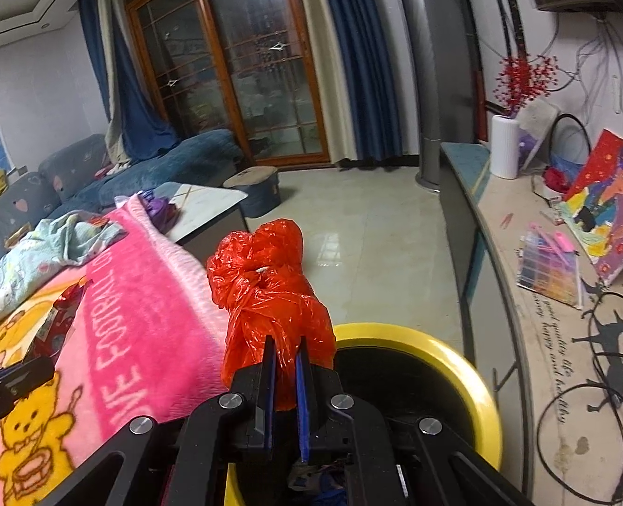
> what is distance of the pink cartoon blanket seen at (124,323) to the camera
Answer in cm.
30.7
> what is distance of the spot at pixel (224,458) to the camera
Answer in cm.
5.7
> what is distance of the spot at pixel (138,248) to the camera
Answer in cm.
47.3
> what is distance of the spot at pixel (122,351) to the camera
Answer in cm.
26.6
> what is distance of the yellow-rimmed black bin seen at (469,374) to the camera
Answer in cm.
23.3
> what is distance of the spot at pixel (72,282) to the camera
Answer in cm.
42.9
